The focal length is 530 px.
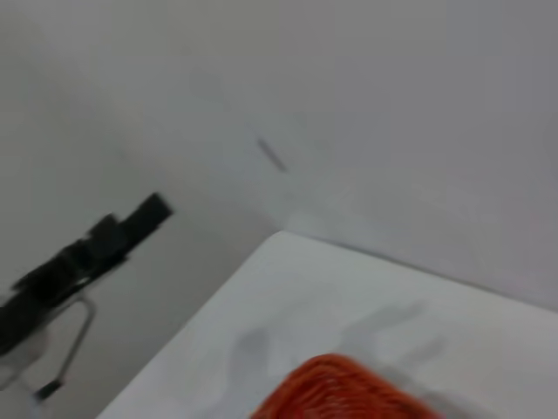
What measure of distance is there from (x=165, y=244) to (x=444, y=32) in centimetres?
105.5

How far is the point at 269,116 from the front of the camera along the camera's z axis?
529 mm

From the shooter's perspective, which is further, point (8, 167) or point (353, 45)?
point (8, 167)

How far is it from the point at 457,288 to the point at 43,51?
2.660 feet

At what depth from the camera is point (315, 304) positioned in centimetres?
64.2

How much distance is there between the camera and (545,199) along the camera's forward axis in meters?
0.34

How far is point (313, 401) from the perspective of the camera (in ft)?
1.68

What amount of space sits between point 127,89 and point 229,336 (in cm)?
38.6

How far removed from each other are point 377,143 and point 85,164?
898mm

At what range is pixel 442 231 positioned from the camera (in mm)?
458

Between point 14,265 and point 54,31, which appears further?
point 14,265

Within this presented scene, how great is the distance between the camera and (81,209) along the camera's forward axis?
1180 millimetres

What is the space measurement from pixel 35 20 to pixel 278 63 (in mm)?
580

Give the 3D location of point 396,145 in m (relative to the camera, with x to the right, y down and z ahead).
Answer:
(0.087, -0.051, 0.412)

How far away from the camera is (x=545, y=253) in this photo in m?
0.38

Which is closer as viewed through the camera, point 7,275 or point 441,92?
point 441,92

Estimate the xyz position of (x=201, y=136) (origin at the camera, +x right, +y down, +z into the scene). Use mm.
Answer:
(-112, -100, 710)

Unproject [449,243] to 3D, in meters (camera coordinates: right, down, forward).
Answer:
(0.145, 0.029, 0.466)

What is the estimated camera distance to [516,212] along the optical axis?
369 millimetres

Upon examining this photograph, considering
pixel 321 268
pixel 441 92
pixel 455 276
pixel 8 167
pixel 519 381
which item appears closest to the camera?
pixel 441 92

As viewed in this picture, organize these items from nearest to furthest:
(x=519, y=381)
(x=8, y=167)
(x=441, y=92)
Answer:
(x=441, y=92)
(x=519, y=381)
(x=8, y=167)

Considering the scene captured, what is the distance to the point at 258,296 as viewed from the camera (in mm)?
741

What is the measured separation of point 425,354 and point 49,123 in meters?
0.94
